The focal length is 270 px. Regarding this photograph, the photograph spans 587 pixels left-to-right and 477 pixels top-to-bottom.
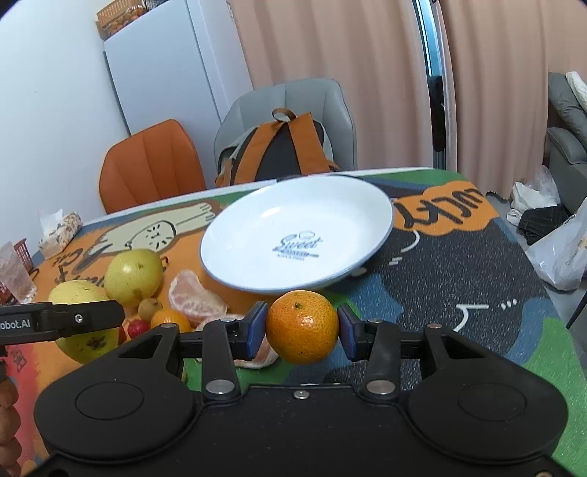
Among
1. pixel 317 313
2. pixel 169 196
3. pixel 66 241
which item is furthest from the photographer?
pixel 169 196

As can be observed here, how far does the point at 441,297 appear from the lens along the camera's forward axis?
208 mm

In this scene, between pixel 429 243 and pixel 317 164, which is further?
pixel 317 164

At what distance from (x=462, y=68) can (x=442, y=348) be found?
1.586 metres

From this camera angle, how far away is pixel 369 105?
130.6cm

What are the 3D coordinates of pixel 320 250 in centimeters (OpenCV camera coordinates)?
(2.0, 0.8, 28.7)

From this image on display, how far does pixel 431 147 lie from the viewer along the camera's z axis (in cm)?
139.2

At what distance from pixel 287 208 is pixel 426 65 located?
146.9 cm

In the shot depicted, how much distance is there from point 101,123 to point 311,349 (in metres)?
1.338

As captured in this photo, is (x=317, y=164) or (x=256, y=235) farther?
(x=317, y=164)

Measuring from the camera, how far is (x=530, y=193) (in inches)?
49.66

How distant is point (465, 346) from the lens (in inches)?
2.79

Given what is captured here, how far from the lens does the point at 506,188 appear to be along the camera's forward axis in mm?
1412

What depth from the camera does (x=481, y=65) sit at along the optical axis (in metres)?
1.000

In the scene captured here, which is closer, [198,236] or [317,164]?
[198,236]

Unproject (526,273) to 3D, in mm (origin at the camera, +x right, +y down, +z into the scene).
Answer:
(217, 30, 196)

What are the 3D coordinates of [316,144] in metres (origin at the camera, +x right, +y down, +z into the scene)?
(0.038, -0.250, 0.665)

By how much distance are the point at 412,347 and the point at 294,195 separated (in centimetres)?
29.1

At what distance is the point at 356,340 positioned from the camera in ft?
0.306

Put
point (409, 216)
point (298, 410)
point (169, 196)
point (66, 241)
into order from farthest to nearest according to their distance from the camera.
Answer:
point (169, 196)
point (66, 241)
point (409, 216)
point (298, 410)

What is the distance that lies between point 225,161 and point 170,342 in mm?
807

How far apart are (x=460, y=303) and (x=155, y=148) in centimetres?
118.0

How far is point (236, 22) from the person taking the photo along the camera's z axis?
1.092 m
